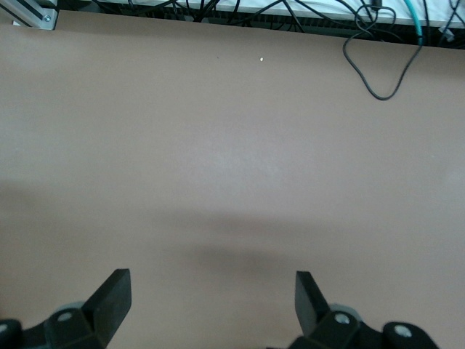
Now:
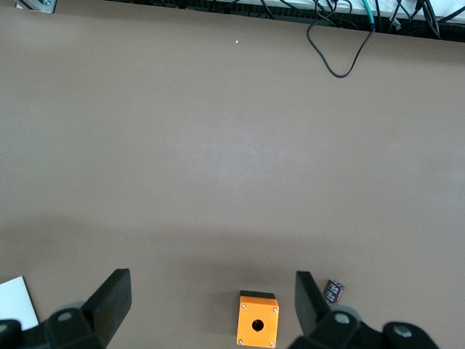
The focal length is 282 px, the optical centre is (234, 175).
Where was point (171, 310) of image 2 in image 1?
out of view
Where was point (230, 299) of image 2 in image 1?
out of view
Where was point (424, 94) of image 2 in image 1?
out of view
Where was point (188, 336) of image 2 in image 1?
out of view
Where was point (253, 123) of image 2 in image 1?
[281, 154]
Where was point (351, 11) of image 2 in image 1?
[394, 22]
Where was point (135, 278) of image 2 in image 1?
[146, 331]
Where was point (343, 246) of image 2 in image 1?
[386, 298]
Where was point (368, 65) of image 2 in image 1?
[416, 86]
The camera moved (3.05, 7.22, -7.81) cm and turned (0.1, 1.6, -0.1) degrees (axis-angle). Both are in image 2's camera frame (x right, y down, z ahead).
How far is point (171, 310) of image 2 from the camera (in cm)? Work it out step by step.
Match in image 1: out of view, so can't triangulate
Depth ~ 57.9 cm
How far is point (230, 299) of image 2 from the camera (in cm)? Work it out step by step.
Match in image 1: out of view, so can't triangulate
Depth ~ 57.8 cm
